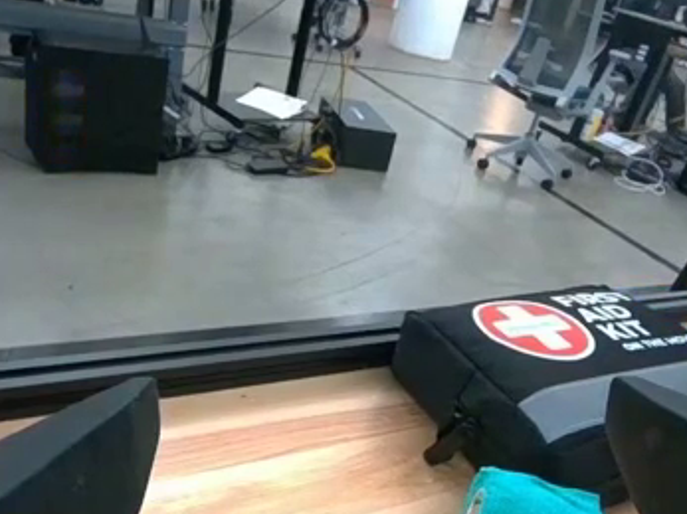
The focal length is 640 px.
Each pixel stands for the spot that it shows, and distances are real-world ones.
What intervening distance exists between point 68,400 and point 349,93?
4286 mm

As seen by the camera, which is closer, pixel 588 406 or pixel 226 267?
pixel 588 406

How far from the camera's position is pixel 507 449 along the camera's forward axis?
0.297m

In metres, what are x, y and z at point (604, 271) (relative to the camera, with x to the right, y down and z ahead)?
(1.158, 0.068, 2.866)

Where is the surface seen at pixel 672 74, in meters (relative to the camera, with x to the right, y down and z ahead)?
(2.257, -1.255, 4.494)

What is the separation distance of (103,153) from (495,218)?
1.818 meters

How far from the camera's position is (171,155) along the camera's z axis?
293.6 cm

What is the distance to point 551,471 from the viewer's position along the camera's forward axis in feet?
0.922

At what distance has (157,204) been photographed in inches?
98.24

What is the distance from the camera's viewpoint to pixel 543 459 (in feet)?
0.925

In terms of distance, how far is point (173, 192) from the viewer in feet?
8.592

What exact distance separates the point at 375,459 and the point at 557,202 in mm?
3454

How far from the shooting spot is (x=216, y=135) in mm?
3297

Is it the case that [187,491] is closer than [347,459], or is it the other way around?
[187,491]

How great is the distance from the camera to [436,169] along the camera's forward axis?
3.587 m

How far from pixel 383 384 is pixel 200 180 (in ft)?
8.267

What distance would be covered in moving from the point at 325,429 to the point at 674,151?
4.873 meters

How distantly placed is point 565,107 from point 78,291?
8.768 ft

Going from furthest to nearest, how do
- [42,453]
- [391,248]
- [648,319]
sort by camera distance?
[391,248] > [648,319] > [42,453]

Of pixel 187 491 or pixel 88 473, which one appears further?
pixel 187 491

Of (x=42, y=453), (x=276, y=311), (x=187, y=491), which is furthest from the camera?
(x=276, y=311)

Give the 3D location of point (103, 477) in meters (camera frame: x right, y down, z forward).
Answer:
(-0.032, 0.030, 0.084)

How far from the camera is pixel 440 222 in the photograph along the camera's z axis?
295.4 centimetres
